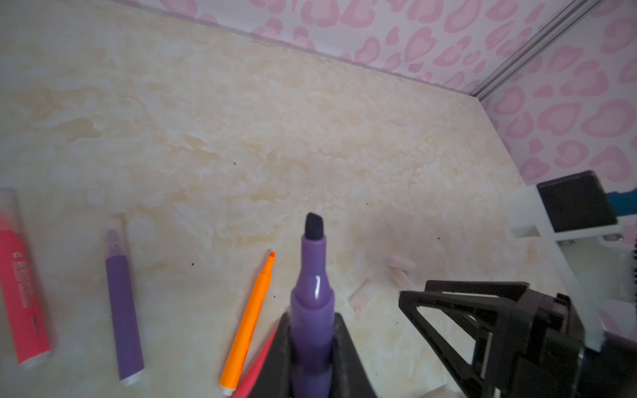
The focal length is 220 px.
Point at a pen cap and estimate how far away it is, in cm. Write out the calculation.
Position in the image: (116, 247)
Endpoints: (110, 216), (116, 255)
Apparent size = √((116 − 110)² + (255 − 216)²) = 39 px
Physical size ≈ 3.9 cm
Distance = focal length × physical size / apparent size = 220 × 3.9 / 39 = 22.0 cm
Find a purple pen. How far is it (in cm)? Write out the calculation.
Position in the image: (313, 293)
Endpoints: (290, 305), (334, 306)
Apparent size = √((334 − 290)² + (306 − 305)²) = 44 px
Physical size ≈ 1.4 cm
Distance = focal length × physical size / apparent size = 220 × 1.4 / 44 = 7.0 cm
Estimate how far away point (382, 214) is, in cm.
34.6
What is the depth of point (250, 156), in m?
0.305
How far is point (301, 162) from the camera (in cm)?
33.2
